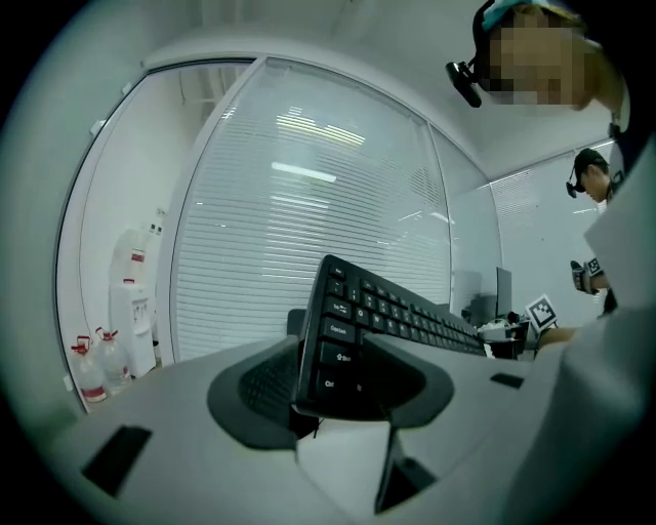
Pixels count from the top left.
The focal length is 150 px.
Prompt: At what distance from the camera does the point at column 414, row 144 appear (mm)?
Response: about 774 mm

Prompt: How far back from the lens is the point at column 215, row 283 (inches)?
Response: about 15.4 in

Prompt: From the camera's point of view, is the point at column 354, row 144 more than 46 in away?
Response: no

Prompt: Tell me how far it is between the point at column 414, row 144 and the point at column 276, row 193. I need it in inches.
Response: about 37.1 in

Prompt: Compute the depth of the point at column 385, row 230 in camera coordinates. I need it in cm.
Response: about 61.2 cm

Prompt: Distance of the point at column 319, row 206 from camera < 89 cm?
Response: yes

